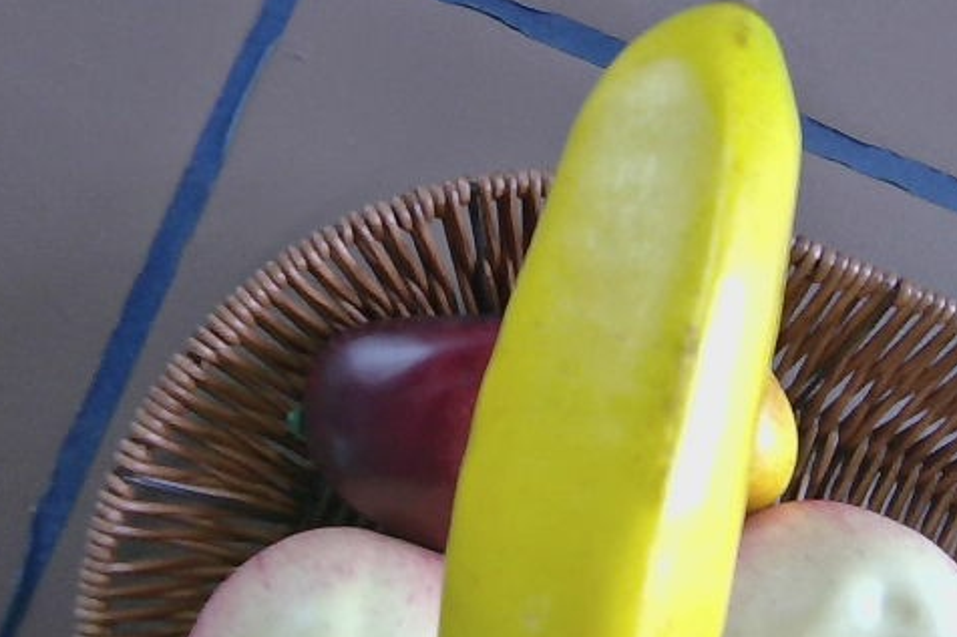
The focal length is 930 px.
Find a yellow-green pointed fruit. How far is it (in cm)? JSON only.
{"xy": [600, 495], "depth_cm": 10.8}
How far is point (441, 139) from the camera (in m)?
0.277
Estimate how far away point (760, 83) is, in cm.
12.0
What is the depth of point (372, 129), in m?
0.277
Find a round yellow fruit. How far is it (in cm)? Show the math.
Position in the image: (775, 459)
Opposite edges: (766, 506), (784, 392)
Apparent size = sqrt((784 - 766)**2 + (506 - 392)**2) = 115 px
Actual size ~ 2.9 cm
Depth = focal length * actual size / apparent size = 930 * 2.9 / 115 = 23.5 cm
